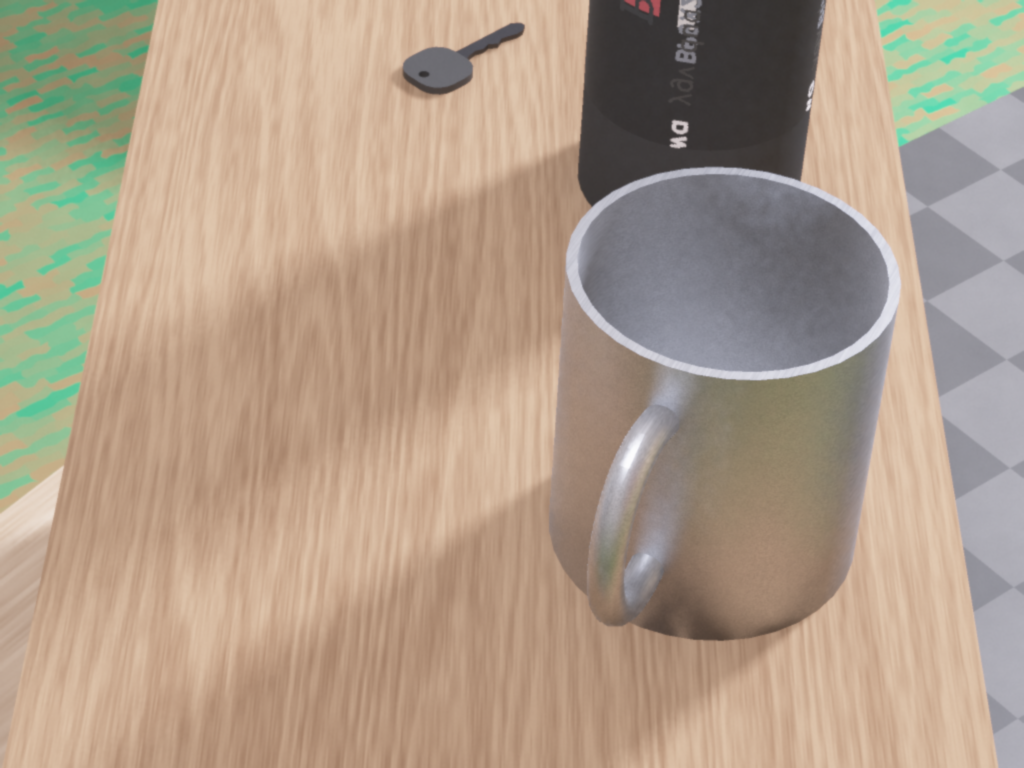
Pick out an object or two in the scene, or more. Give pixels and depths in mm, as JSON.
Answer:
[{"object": "mug", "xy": [713, 437], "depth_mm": 686}]

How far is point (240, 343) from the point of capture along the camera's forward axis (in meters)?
0.824

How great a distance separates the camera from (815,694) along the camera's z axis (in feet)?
2.375

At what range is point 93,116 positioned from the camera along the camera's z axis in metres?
2.795

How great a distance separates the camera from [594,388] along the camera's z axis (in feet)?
2.295

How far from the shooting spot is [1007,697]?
3.591ft

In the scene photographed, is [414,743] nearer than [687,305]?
Yes

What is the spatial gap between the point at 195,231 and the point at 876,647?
272 mm

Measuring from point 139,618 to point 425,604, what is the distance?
8.0 cm

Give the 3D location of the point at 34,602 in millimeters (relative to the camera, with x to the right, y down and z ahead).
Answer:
(-202, 92, 1110)

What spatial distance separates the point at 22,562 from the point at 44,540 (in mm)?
16

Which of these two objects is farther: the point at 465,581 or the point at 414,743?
the point at 465,581

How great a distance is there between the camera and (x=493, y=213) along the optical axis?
0.878m

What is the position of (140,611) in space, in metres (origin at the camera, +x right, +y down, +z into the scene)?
(-0.104, 0.064, 0.737)

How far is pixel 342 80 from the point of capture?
0.932 m

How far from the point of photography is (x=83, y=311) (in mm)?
2557

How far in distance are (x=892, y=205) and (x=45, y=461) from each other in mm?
1613

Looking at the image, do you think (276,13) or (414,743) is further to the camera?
(276,13)
